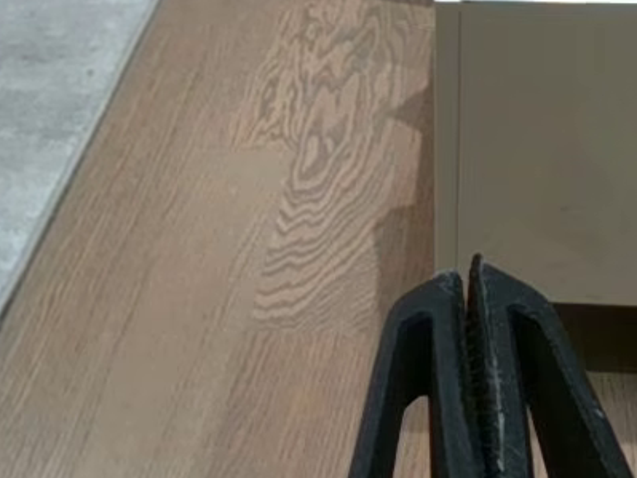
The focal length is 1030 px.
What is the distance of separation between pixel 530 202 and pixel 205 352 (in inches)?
15.31

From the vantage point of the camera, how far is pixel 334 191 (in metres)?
1.254

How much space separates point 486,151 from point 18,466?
0.524 metres

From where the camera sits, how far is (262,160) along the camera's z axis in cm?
130.8

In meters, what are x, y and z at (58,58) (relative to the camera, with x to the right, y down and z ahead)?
(-0.366, -0.250, 1.508)

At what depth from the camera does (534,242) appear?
88.9cm

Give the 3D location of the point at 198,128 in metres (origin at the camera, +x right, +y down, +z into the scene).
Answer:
(-0.155, -0.140, 1.370)

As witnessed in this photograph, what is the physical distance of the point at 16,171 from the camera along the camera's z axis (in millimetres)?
1316

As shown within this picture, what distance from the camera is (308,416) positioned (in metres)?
0.994

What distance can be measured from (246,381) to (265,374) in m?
0.020

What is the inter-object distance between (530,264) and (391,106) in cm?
51.8

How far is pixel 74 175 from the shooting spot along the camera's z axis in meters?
1.308

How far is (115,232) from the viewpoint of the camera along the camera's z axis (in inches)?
48.12

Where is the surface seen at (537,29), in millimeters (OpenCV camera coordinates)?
(158, -151, 761)

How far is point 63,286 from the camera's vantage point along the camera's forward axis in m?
1.156

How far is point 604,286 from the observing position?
0.914 metres
